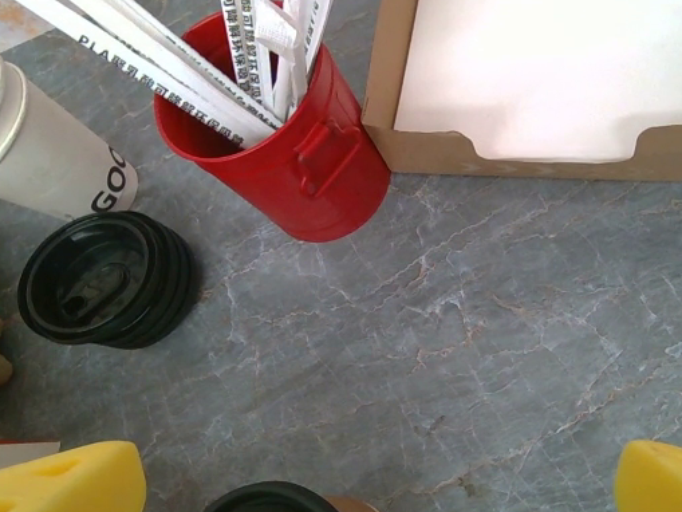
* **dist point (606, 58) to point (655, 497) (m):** 0.288
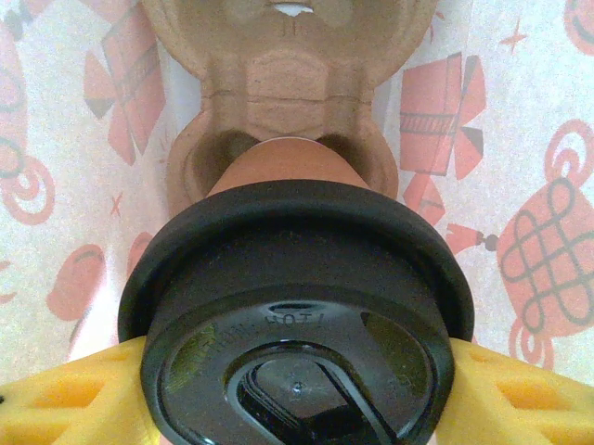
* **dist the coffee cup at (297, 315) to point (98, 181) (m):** 0.088
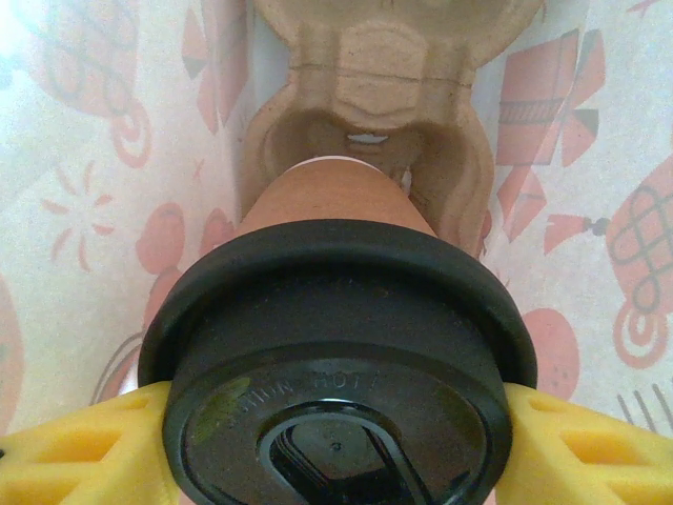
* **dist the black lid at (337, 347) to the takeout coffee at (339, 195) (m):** 0.065
